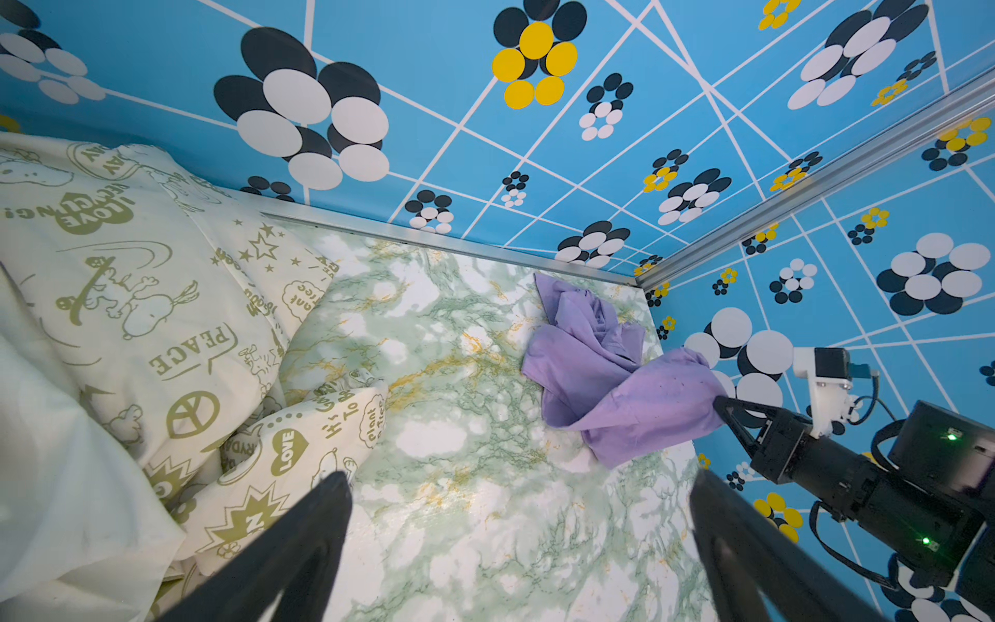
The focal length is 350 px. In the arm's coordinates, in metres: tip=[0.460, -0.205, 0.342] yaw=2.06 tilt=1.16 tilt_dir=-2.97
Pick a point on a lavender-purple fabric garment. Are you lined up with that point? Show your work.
Lavender-purple fabric garment: pixel (637, 409)
Going straight down, the gripper lands at: (303, 524)
Error right in the picture ≈ 0.338 m
Error up in the picture ≈ 0.119 m
Picture right, in the arm's axes = (cos(yaw), sin(yaw)) = (cos(2.06), sin(2.06)) = (-0.470, 0.883)
Picture up, in the arm's axes = (-sin(yaw), cos(yaw)) = (-0.883, -0.470)
Move = error right · picture right + error up · picture up = 0.338 · (-0.470, 0.883) + 0.119 · (-0.883, -0.470) = (-0.264, 0.243) m
Target = tip + move = (0.460, -0.205) + (-0.264, 0.243) = (0.196, 0.038) m
Distance to move = √((-0.264)² + 0.243²) = 0.359 m
Lined up (within 0.02 m)? 0.359 ≥ 0.02, so no
